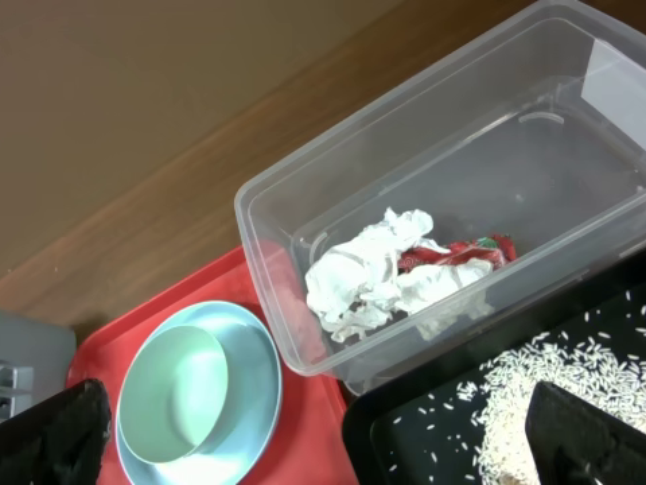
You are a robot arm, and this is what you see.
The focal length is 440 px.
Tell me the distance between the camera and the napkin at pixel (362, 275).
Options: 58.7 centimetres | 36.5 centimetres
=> 36.5 centimetres
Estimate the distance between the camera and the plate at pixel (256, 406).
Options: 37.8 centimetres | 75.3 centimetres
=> 37.8 centimetres
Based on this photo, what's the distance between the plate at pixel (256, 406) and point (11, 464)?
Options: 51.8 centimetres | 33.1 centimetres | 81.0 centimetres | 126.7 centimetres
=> 33.1 centimetres
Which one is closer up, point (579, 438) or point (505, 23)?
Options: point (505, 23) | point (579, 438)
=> point (579, 438)
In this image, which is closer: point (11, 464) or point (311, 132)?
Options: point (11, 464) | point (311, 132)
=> point (11, 464)
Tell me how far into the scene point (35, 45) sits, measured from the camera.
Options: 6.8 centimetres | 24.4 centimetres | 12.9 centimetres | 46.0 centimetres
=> 46.0 centimetres
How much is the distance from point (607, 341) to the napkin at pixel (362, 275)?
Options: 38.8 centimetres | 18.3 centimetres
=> 18.3 centimetres
